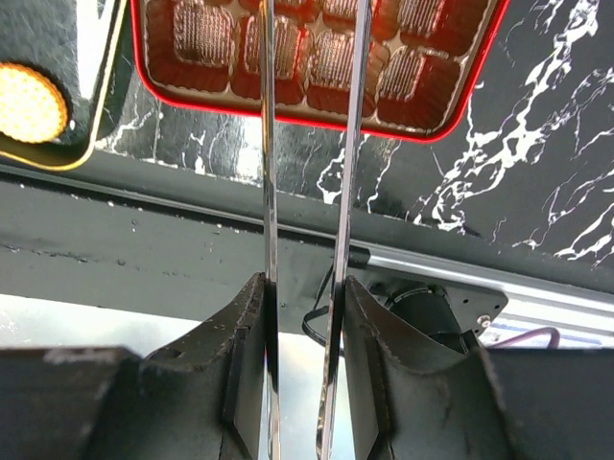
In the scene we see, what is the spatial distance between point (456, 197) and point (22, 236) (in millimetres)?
361

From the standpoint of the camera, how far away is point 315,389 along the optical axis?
470 millimetres

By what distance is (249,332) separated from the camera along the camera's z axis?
89 mm

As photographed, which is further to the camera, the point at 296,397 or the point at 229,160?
the point at 296,397

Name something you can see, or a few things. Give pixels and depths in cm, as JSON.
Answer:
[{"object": "red tin", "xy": [422, 77], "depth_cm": 24.9}]

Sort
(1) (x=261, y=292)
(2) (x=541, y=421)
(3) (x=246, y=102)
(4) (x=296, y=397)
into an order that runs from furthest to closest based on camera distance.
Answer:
(4) (x=296, y=397) → (3) (x=246, y=102) → (1) (x=261, y=292) → (2) (x=541, y=421)

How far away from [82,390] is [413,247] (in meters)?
0.36

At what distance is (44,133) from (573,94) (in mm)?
375

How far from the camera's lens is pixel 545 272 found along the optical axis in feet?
1.34

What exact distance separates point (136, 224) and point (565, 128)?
353mm

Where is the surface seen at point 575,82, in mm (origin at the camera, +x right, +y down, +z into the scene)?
(195, -111, 274)

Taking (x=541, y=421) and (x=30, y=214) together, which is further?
(x=30, y=214)

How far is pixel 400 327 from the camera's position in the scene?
0.301 ft

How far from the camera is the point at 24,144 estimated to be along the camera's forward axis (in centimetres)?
25.0

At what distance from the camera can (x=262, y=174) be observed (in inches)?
11.55

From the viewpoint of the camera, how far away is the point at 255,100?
212mm

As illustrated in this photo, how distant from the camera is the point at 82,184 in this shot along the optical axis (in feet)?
0.97

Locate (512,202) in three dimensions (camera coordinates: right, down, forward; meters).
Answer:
(0.179, -0.028, 0.332)
